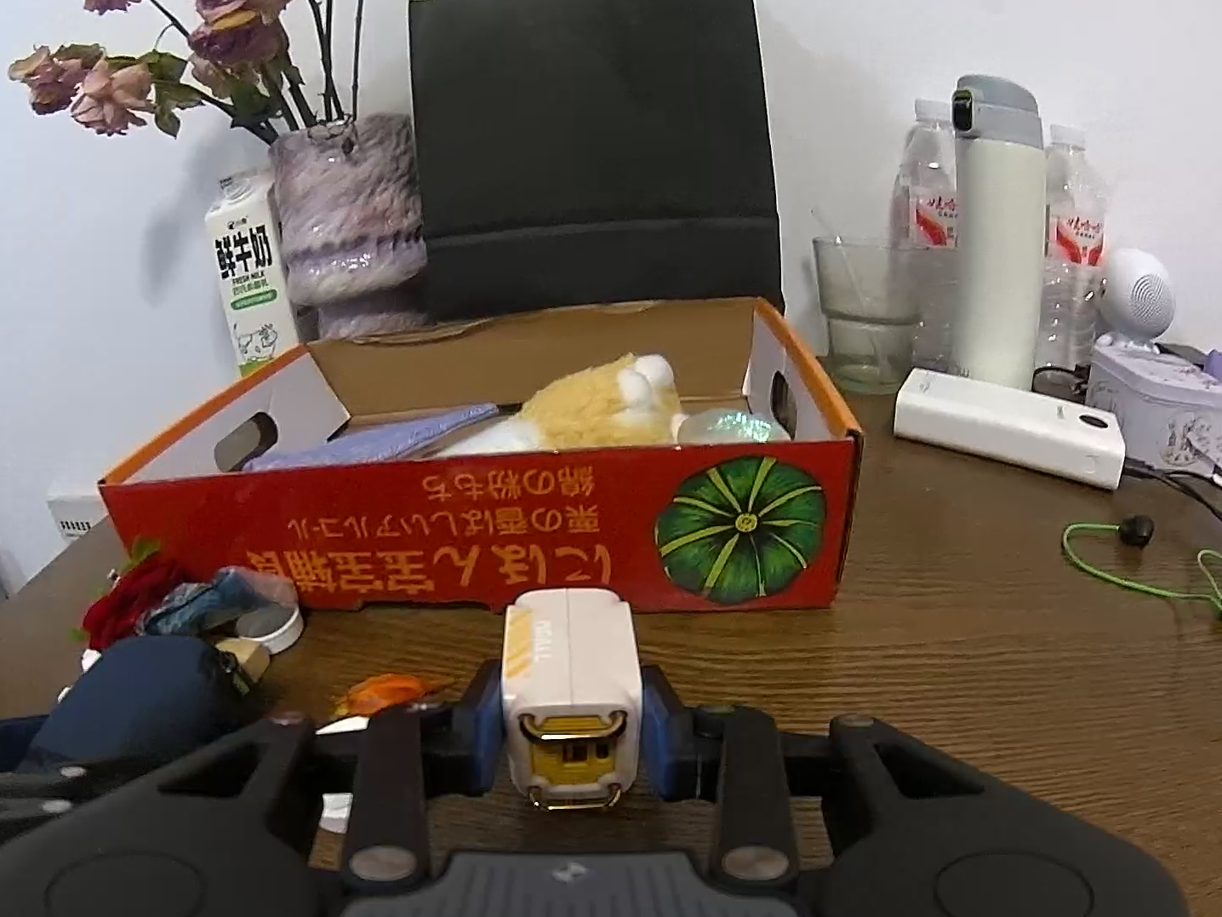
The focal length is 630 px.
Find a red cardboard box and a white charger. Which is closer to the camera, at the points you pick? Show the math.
Red cardboard box: at (487, 544), depth ~ 22.5 cm
White charger: at (572, 680), depth ~ 12.4 cm
Depths: 12.4 < 22.5
Answer: white charger
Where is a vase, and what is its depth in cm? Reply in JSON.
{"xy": [342, 203], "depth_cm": 41.8}
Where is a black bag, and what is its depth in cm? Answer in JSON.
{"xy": [597, 127], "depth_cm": 36.9}
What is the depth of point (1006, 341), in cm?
33.1
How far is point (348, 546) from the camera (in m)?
0.23
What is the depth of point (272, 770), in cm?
7.2
